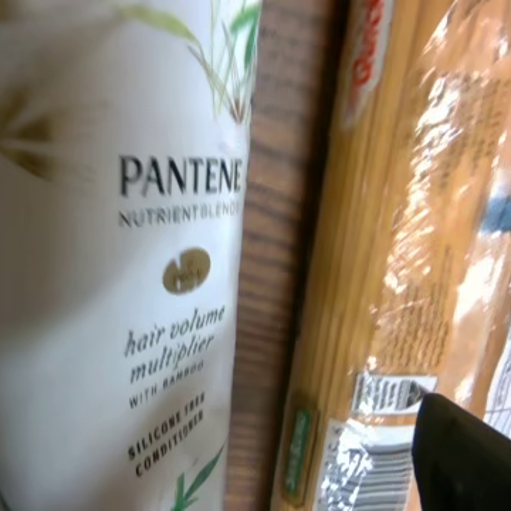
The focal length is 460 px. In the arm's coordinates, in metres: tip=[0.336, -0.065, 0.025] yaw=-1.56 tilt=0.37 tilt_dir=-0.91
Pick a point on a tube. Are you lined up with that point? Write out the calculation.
Tube: at (101, 87)
Where the gripper would land: (169, 350)
Error right in the image ≈ -0.020 m
Error up in the image ≈ 0.062 m
Image right, in the arm's axes = (cos(yaw), sin(yaw)) = (cos(-1.56), sin(-1.56)) = (0.011, -1.000)
Image up, in the arm's axes = (-sin(yaw), cos(yaw)) = (1.000, 0.011)
Move = error right · image right + error up · image up = -0.020 · (0.011, -1.000) + 0.062 · (1.000, 0.011) = (0.062, 0.021) m
Target = tip + move = (0.336, -0.065) + (0.062, 0.021) = (0.398, -0.044) m
Length of the move = √(0.062² + 0.021²) = 0.065 m
Lined up (within 0.02 m)? 0.065 ≥ 0.02, so no
